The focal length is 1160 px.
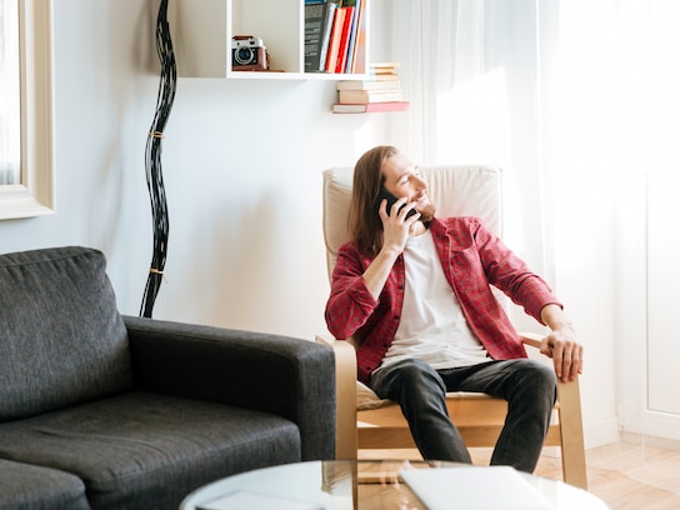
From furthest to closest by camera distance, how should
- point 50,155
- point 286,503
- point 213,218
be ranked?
1. point 213,218
2. point 50,155
3. point 286,503

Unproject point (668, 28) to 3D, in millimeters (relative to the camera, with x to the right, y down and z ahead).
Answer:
(1056, -730, 3743)

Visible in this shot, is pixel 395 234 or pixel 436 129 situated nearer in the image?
pixel 395 234

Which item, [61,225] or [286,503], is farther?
[61,225]

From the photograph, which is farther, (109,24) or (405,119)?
(405,119)

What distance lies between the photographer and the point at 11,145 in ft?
9.78

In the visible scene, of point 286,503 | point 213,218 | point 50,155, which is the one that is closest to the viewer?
point 286,503

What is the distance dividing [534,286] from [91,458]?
1.43 m

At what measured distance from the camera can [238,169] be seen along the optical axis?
3662 millimetres

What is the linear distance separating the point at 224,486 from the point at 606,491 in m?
1.82

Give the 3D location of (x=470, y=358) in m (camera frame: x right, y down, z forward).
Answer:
(0.36, 0.28, 3.16)

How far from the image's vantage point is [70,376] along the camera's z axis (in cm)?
272

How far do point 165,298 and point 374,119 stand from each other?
118cm

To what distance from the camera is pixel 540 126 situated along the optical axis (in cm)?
385

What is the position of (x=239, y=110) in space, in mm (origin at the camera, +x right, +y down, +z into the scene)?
(-318, -456, 3655)

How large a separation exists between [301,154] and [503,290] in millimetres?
945

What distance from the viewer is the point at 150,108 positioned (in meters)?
3.36

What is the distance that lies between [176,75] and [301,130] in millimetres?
650

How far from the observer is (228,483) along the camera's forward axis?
2.07 m

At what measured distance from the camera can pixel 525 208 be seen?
3.86 meters

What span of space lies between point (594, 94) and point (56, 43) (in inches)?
71.0

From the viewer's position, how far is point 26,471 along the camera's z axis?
218 cm

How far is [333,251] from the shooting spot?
3484 millimetres
